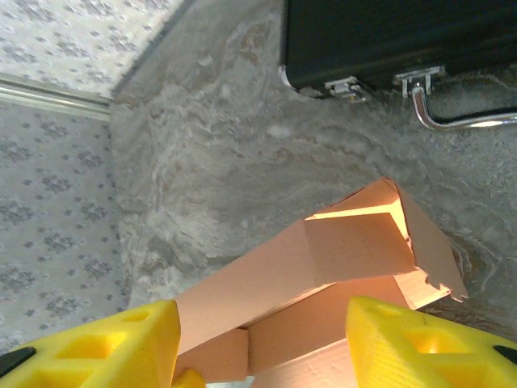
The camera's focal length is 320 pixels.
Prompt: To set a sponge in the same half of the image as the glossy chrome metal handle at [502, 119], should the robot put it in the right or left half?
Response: Right.

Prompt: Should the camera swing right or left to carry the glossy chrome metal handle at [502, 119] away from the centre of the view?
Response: Left.

